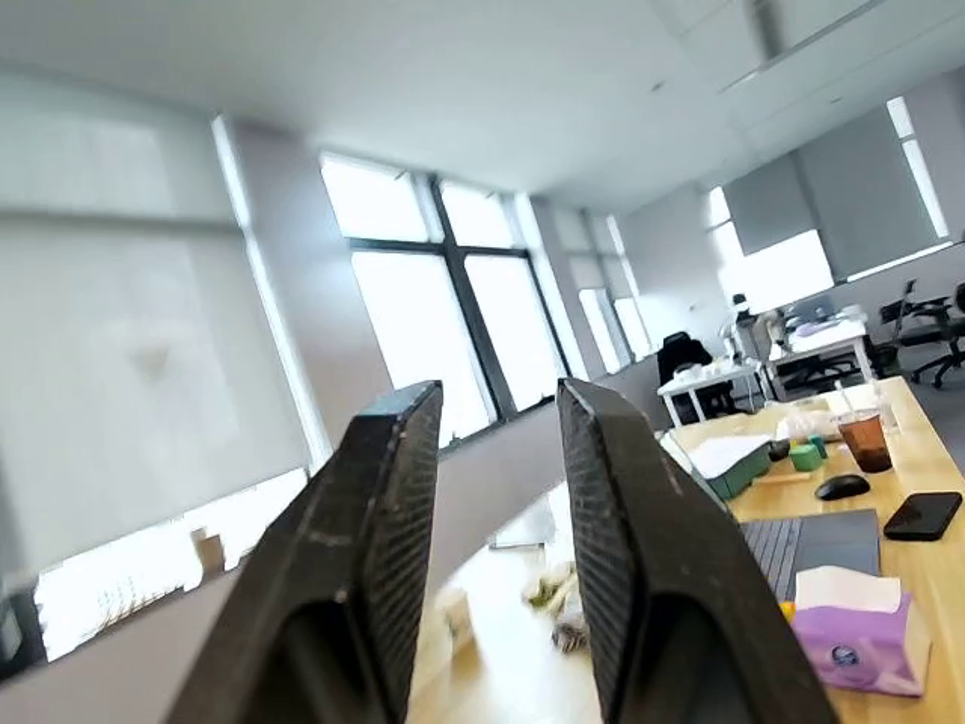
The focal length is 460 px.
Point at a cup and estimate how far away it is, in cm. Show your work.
Location: (863, 433)
Endpoints: (857, 412), (872, 472)
Size in the image = sqrt((872 - 857)^2 + (472 - 412)^2) = 62 px
Physical size: about 11.4 cm
Depth = focal length * physical size / size in the image = 460 * 11.4 / 62 = 84.6 cm
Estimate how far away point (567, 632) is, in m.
0.712
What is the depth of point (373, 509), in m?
0.061
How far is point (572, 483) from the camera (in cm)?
8.4
